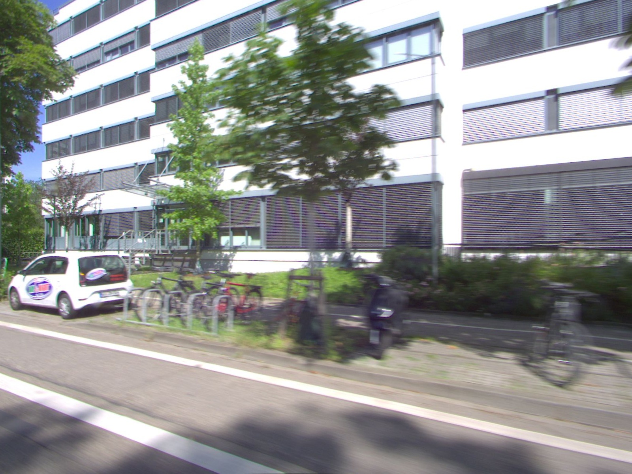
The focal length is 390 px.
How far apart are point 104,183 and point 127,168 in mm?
2870

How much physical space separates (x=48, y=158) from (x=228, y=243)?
75.3 feet

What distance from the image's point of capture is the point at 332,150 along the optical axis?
6.58m

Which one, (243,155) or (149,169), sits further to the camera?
(149,169)

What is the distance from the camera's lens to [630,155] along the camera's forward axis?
46.8 feet

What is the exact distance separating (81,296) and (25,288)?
1.86 meters

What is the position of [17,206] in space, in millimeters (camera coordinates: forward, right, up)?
(28385, -22883, 2255)

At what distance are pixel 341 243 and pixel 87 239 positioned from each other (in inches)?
893

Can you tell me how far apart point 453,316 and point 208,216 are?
12752 millimetres

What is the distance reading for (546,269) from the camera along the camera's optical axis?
32.6 ft

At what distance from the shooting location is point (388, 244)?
16.5 metres

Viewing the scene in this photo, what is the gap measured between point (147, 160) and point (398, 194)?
59.9 ft

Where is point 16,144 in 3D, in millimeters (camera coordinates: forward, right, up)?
(16935, -13669, 4062)

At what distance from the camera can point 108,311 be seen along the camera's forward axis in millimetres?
9155

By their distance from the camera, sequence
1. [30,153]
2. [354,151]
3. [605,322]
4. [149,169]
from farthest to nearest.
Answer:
[149,169], [30,153], [605,322], [354,151]

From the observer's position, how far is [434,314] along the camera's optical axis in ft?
30.3

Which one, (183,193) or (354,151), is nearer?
(354,151)

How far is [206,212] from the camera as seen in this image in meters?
18.1

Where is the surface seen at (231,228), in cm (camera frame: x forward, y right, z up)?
(2071, -459, 43)

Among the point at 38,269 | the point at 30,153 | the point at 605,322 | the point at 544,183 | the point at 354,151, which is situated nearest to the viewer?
the point at 354,151

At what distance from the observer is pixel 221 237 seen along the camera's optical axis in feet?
69.2

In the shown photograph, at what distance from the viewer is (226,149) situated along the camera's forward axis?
6.29 meters

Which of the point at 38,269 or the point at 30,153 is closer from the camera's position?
the point at 38,269
